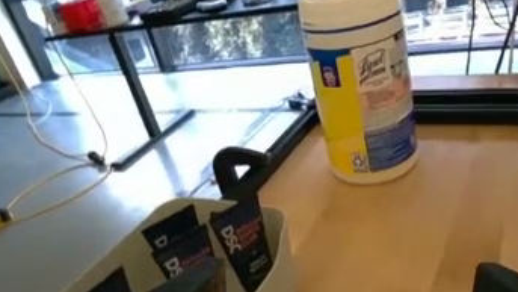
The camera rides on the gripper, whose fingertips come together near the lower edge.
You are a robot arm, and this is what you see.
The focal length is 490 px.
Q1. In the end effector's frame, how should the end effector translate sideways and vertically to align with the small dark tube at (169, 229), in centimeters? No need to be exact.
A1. left by 12 / down by 10

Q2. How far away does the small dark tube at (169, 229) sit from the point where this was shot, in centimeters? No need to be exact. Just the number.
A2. 39

